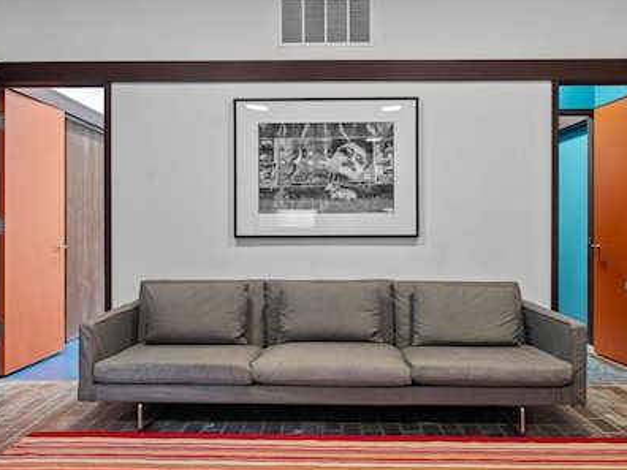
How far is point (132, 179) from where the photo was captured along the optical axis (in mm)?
3929

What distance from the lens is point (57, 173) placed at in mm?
4843

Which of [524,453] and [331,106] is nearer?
[524,453]

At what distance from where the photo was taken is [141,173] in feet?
12.9

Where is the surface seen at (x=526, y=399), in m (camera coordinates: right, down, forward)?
(1.15, 0.89, 2.95)

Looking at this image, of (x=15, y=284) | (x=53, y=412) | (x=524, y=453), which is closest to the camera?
(x=524, y=453)

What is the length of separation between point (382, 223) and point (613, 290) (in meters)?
2.22

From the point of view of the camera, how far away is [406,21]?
154 inches

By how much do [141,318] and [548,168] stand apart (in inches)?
118

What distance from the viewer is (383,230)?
3858mm

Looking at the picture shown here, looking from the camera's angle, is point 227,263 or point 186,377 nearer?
point 186,377

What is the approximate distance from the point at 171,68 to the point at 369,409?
271cm

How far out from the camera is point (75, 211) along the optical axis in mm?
5430

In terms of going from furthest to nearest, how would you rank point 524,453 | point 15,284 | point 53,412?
point 15,284, point 53,412, point 524,453

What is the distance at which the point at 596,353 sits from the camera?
4.89m

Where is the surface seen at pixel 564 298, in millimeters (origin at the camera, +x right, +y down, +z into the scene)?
(2599, 655, 5676)

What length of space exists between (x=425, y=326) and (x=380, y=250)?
68cm

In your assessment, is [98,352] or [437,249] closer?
[98,352]

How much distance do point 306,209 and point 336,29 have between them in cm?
132

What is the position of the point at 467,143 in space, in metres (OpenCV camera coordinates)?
(1.10, -0.65, 3.88)

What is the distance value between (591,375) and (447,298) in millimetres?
1595

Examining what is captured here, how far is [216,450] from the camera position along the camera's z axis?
9.28ft

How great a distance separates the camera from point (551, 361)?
3.01 m
